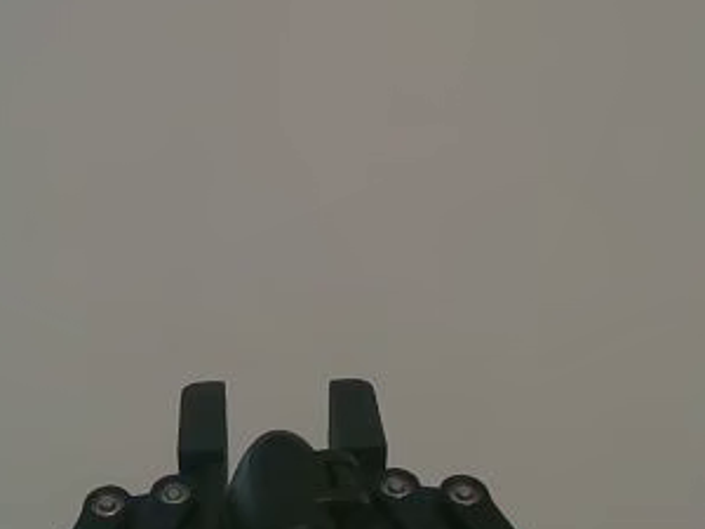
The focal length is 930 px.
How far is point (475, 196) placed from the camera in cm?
60.2

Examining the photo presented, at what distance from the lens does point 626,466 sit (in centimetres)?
56.6

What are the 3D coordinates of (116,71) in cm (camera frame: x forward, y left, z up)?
(70.8, 18.6, 15.2)

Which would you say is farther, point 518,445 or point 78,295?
point 78,295

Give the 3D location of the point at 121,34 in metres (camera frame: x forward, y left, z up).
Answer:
(0.707, 0.182, 0.182)

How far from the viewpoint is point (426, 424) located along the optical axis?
610 mm

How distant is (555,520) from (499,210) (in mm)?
192

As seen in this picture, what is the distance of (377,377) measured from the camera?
2.049 ft

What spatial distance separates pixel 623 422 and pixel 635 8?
0.245 meters

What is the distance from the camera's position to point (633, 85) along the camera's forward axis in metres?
0.567

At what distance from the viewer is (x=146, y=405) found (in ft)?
2.263

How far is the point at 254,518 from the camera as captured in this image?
0.431 feet

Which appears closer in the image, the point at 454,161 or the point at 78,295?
the point at 454,161

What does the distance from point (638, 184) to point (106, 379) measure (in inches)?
16.06

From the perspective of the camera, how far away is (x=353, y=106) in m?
0.634

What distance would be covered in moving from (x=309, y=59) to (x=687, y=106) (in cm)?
24.6

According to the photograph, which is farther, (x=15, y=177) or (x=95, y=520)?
(x=15, y=177)

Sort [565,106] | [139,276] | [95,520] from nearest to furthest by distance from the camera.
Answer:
[95,520], [565,106], [139,276]

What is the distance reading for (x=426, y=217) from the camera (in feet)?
2.015

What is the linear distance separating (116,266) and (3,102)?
0.607 ft

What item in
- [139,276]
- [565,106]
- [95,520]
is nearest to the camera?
[95,520]

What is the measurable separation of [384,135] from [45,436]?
0.364 m

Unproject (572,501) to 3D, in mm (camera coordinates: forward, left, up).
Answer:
(575, -130, -142)
